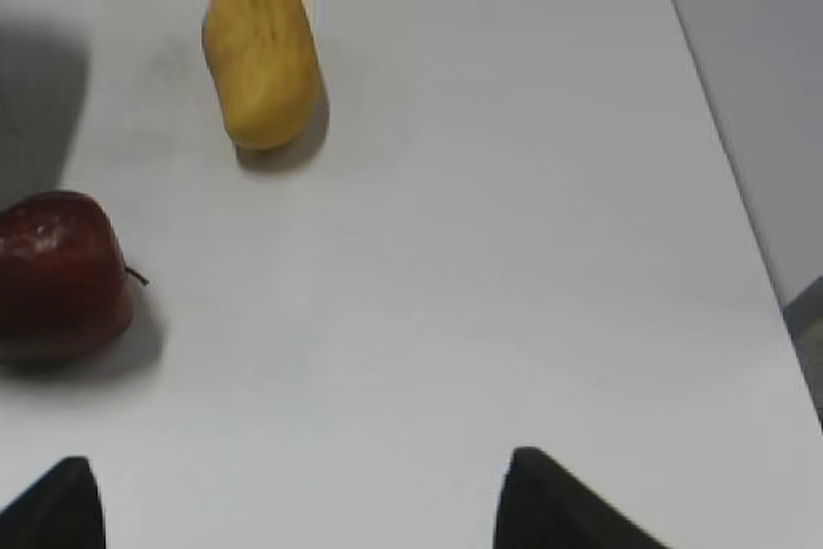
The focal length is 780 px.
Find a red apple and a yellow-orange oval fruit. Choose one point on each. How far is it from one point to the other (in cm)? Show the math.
Red apple: pixel (36, 277), depth ≈ 30.8 cm
Yellow-orange oval fruit: pixel (261, 69), depth ≈ 39.0 cm
Gap in the image plane ≈ 13.8 cm
Depth gap = 39.0 − 30.8 = 8.2 cm
Distance = √(gap in the image plane² + depth gap²) = √(13.8² + 8.2²) = 16.1 cm
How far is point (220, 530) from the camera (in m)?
0.319
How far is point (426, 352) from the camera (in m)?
0.367
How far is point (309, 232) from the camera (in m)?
0.398
